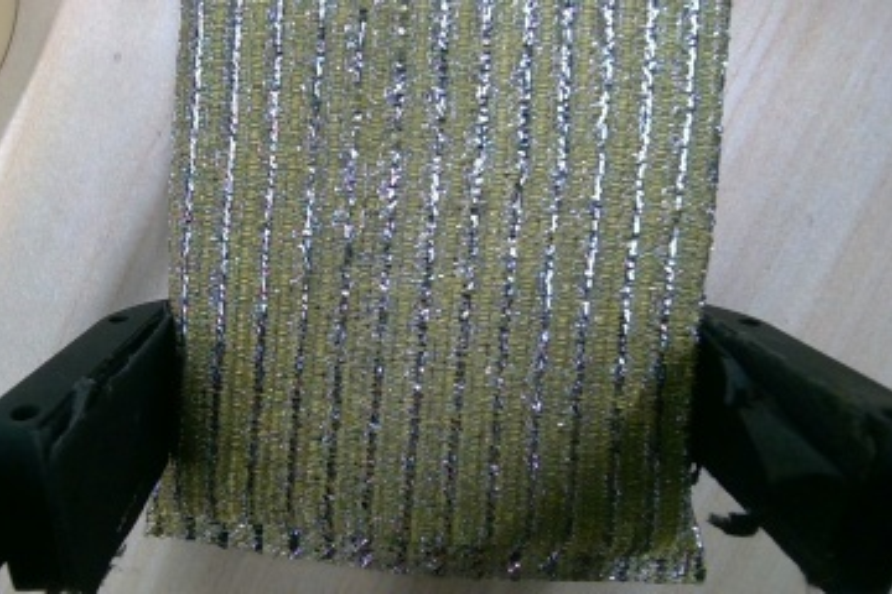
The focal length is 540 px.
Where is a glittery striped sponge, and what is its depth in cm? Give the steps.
Location: (447, 154)
Edges: (174, 267), (699, 293)
Span in pixels = √((699 - 174)² + (293 - 267)²) = 526 px
Physical span ≈ 7.6 cm
Depth = focal length × physical span / span in pixels = 540 × 7.6 / 526 = 7.8 cm
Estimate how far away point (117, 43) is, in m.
0.099
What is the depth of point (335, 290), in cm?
7.7
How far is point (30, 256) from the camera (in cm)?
10.1
